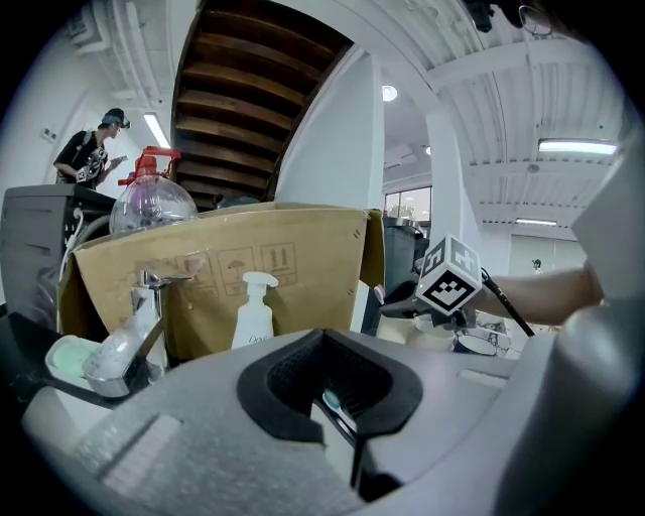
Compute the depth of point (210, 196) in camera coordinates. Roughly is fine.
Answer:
163 centimeters.
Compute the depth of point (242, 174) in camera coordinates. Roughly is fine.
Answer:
162 centimeters.
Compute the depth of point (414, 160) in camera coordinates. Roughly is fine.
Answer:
299 centimeters.
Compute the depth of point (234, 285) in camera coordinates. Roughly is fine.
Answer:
20 centimeters.
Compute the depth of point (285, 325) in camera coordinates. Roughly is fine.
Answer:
26 centimeters.
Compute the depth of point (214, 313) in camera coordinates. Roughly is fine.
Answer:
19 centimeters.
